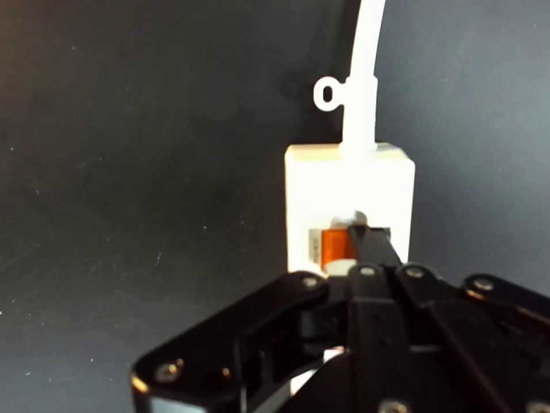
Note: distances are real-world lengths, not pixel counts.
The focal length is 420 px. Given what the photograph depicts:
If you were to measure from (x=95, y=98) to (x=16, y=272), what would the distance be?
0.10 m

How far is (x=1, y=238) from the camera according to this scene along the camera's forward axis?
0.703ft

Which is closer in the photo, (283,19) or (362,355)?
(362,355)

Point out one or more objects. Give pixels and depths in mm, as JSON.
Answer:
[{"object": "red-orange switch", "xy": [335, 246], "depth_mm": 164}]

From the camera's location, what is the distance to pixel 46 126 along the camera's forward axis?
0.639 ft

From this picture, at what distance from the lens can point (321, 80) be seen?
177 mm

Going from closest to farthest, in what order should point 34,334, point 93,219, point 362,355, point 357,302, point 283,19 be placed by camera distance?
point 362,355 → point 357,302 → point 283,19 → point 93,219 → point 34,334

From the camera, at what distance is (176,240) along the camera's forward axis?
213 mm

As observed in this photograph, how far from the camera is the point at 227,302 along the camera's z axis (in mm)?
225

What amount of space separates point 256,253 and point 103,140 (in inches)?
3.51

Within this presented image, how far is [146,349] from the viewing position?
23.6 cm

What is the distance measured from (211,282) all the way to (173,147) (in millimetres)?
73

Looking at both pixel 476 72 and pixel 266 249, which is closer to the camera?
pixel 476 72

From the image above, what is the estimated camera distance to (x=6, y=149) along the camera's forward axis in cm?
19.9

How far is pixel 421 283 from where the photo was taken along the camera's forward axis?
12.0 centimetres

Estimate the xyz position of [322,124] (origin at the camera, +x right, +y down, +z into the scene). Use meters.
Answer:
(0.022, -0.037, 0.191)

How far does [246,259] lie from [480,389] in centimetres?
14.8

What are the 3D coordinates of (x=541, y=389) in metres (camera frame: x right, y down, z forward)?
(0.047, 0.032, 0.071)
